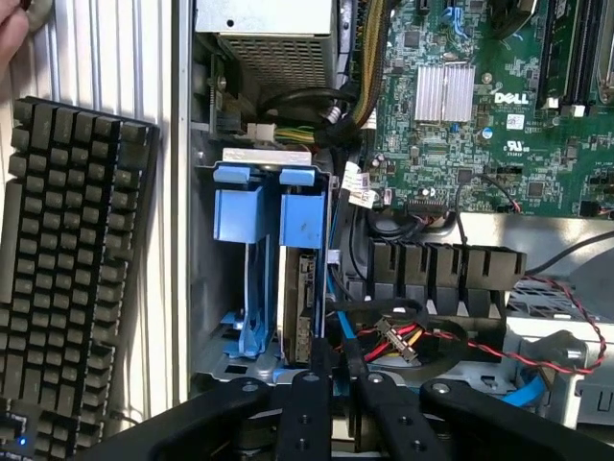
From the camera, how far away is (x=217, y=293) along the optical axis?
0.781ft

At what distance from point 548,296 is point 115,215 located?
36.4 centimetres

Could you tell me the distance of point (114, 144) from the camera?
0.327 m

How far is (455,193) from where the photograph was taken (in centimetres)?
31.6

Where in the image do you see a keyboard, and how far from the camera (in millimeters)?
(78, 270), 339 millimeters

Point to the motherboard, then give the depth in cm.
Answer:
(480, 107), 30.5 cm

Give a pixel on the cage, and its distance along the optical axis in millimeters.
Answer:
(251,318), 233 millimeters

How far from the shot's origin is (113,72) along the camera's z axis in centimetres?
34.9

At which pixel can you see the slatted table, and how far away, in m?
[106,58], 0.347 m

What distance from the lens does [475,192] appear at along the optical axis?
31.5cm

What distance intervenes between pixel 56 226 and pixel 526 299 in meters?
0.400

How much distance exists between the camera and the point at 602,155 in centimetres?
30.3

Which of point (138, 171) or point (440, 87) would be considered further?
point (138, 171)

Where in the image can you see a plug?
(398,338)

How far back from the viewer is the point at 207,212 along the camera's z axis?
206 mm

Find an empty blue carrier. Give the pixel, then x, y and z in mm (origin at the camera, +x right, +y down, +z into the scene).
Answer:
(238, 214), at (-35, -10, 193)

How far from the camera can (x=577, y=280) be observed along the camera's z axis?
282 mm

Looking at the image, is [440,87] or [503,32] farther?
[440,87]

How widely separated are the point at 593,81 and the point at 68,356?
512mm

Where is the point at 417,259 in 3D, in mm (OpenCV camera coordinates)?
(74, 17, 251)

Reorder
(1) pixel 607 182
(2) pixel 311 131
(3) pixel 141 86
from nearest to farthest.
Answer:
(2) pixel 311 131 < (1) pixel 607 182 < (3) pixel 141 86

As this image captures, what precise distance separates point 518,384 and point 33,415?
446 mm

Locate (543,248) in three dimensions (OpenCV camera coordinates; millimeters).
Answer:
(208, 12, 329)
